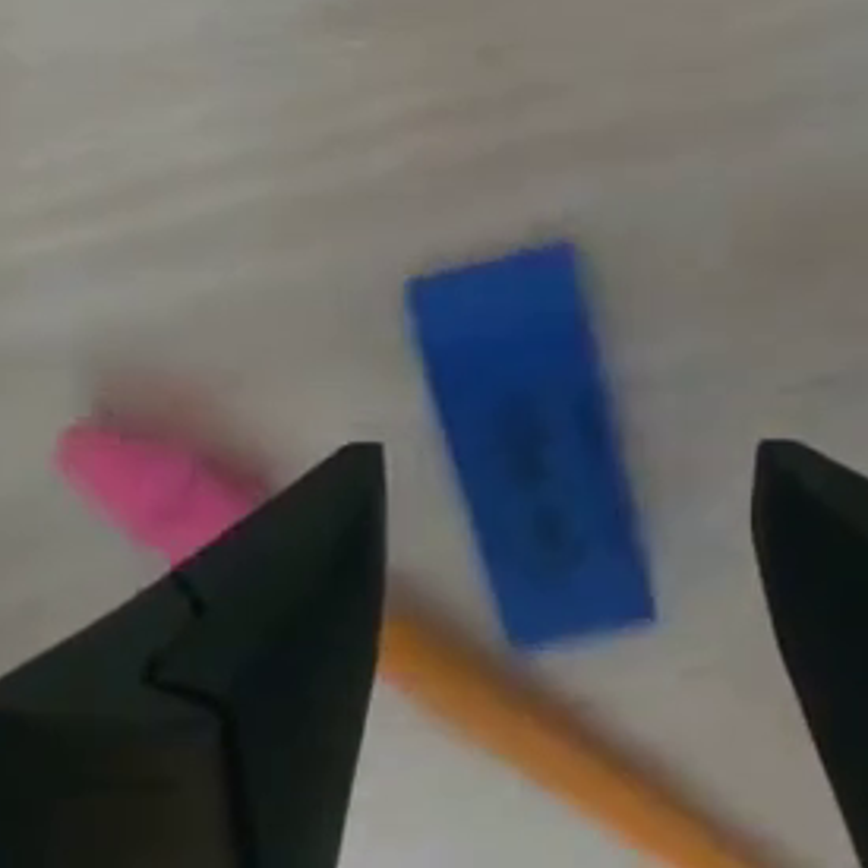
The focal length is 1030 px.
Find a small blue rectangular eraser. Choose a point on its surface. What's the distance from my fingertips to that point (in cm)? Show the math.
Where the fingertips would meet: pixel (575, 494), depth ~ 11.0 cm
Small blue rectangular eraser: pixel (538, 446), depth ~ 12.4 cm
Ahead = object depth - fingertip depth = 12.4 - 11.0 = 1.4 cm
Right of the fingertips ~ -0.3 cm
Down from the fingertips ~ -0.3 cm
Total distance = sqrt(ahead**2 + right**2 + down**2) = sqrt(1.4**2 + (-0.3)**2 + (-0.3)**2) = 1.5 cm
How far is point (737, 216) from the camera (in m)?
0.115
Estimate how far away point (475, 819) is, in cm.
15.0
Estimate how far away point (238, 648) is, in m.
0.064
